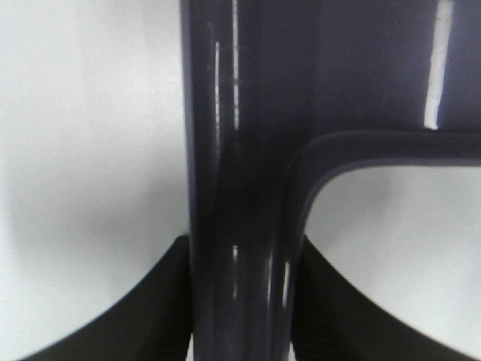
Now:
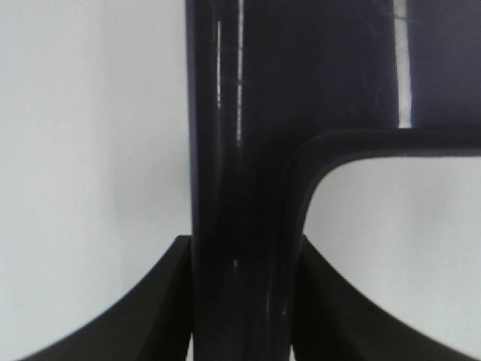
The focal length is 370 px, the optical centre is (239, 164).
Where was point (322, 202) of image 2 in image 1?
[342, 243]
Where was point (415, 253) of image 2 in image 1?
[466, 320]
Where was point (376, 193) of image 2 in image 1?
[431, 237]
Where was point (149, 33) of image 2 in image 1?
out of view
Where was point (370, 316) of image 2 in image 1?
on the gripper
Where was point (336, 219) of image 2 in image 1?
[360, 269]
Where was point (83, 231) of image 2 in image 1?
out of view
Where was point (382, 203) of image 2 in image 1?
[438, 252]
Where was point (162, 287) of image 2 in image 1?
on the gripper
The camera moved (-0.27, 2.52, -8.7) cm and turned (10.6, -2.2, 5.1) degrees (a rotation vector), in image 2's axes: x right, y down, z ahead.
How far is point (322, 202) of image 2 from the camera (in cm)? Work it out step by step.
In image 1: (342, 243)
Lens distortion: small
With the camera's turn undone = (342, 243) rotated by (-10.6, 2.2, -5.1) degrees = (374, 309)
Parallax in y = 309 - 202 = 107 px
Pixels from centre = 309 - 164 = 145 px
Depth = (focal length · move down - pixels from centre · move ahead) / parallax = (370 · 2.52 - 145 · (-8.7)) / 107 = (932.4 - (-1261.5)) / 107 = 2193.9 / 107 = 20.5 cm
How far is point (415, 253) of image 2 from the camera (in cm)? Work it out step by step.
In image 1: (466, 320)
Lens distortion: small
With the camera's turn undone = (466, 320) rotated by (-10.6, 2.2, -5.1) degrees = (528, 389)
Parallax in y = 389 - 253 = 136 px
Pixels from centre = 389 - 164 = 225 px
Depth = (focal length · move down - pixels from centre · move ahead) / parallax = (370 · 2.52 - 225 · (-8.7)) / 136 = (932.4 - (-1957.5)) / 136 = 2889.9 / 136 = 21.2 cm
